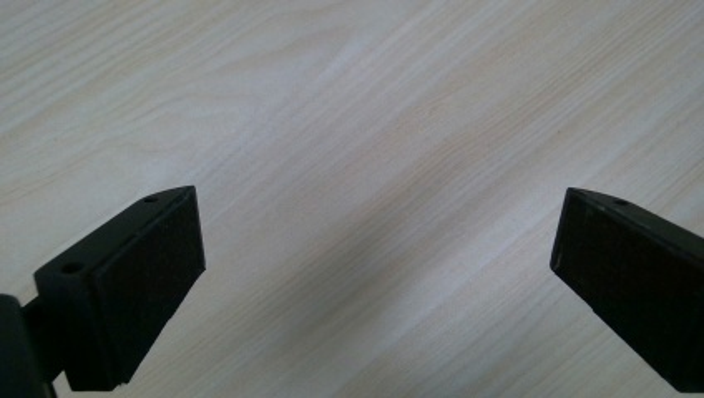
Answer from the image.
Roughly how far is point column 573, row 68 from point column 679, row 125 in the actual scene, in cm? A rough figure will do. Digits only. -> 6
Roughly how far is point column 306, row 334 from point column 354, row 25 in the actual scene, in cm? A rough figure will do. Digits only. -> 15
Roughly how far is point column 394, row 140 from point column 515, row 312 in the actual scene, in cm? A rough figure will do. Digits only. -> 10
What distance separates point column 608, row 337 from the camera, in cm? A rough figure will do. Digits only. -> 16
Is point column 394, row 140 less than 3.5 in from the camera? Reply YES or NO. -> NO.
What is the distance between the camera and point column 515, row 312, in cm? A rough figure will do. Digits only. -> 16
